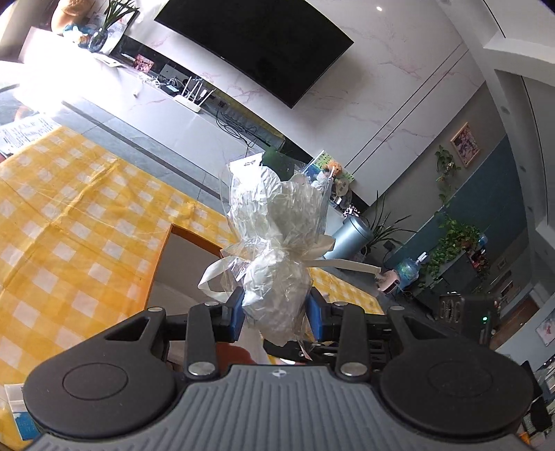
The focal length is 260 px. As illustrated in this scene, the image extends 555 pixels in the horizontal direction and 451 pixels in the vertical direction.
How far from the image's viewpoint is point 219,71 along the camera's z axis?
1.571 metres

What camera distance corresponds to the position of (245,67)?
1486 mm

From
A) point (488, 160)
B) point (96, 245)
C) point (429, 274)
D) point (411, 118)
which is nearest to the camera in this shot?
point (96, 245)

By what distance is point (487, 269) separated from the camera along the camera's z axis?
9.965 ft

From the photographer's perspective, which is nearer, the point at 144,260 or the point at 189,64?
the point at 144,260

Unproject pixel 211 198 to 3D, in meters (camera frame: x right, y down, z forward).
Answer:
(-0.410, -0.202, 1.535)

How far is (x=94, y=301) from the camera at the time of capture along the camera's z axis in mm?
266

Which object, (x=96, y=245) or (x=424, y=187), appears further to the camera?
(x=424, y=187)

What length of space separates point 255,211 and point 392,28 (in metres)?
2.248

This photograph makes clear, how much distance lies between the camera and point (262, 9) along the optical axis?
1.241 meters

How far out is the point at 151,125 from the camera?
4.871 ft

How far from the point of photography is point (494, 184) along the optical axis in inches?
93.02

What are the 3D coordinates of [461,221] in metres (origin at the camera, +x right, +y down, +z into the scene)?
(2.250, -0.120, 2.624)

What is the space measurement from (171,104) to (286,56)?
829 millimetres

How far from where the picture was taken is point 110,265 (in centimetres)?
32.3

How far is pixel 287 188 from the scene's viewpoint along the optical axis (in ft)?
0.429

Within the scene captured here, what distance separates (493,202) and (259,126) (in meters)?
3.035

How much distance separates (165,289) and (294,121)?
5.864ft

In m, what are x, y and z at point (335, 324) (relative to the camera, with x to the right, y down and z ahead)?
(0.023, 0.038, 0.099)

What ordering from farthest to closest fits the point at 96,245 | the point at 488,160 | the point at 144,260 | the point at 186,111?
the point at 488,160 > the point at 186,111 > the point at 144,260 > the point at 96,245

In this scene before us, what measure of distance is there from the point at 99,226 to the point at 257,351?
32.9 cm

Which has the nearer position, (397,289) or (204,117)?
(204,117)

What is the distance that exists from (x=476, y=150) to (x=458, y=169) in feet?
1.123
